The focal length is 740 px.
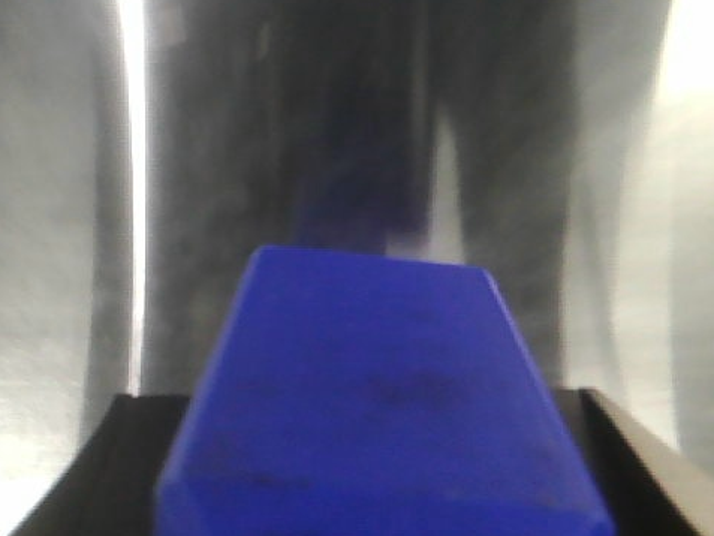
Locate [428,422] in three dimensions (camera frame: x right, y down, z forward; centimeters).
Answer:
(0.7, 1.5, 7.2)

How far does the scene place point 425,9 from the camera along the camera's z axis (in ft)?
0.57

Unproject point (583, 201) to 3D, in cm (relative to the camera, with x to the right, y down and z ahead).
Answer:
(5.6, -1.7, 18.3)

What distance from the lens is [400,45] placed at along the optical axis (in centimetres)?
17.6

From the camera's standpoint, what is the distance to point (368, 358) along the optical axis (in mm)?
80

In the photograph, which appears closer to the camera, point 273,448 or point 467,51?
point 273,448

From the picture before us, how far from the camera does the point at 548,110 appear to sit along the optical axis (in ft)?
0.59

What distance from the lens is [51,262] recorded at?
18.8cm

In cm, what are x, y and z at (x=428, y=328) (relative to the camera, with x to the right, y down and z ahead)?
(0.8, 0.7, 8.7)

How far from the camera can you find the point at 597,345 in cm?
18.9

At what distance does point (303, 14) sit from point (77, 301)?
0.09m

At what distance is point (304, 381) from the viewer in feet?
0.25

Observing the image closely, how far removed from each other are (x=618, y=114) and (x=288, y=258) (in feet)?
0.37

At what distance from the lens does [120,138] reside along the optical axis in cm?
18.2

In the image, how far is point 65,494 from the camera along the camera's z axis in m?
0.08

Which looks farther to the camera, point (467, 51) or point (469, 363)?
point (467, 51)

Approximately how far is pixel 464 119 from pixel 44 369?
125 millimetres

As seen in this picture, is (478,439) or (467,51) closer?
(478,439)

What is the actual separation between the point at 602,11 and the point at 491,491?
0.14m

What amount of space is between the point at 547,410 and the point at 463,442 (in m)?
0.01

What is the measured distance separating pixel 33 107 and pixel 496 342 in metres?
0.14
